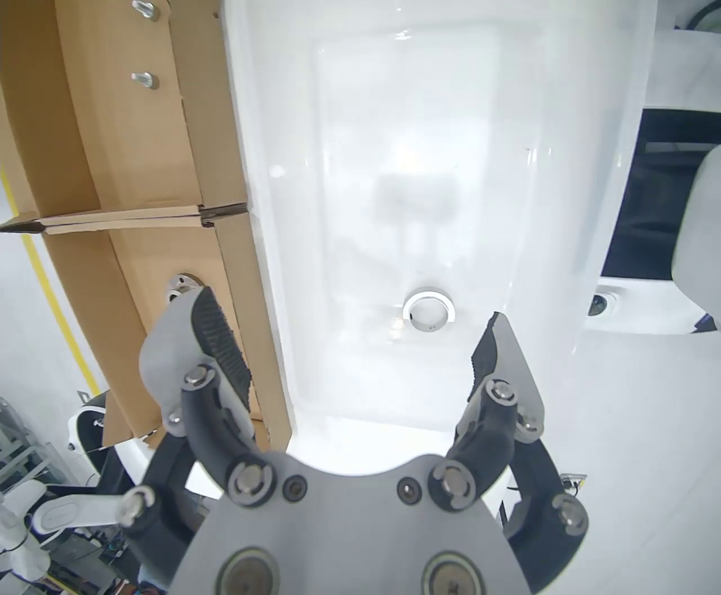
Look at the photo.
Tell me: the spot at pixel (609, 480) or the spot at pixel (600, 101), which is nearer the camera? the spot at pixel (600, 101)
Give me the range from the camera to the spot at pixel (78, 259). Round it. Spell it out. thirty centimetres
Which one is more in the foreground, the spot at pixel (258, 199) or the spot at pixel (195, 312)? the spot at pixel (195, 312)
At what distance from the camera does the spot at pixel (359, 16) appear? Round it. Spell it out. nineteen centimetres
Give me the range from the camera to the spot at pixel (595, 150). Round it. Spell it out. nineteen centimetres
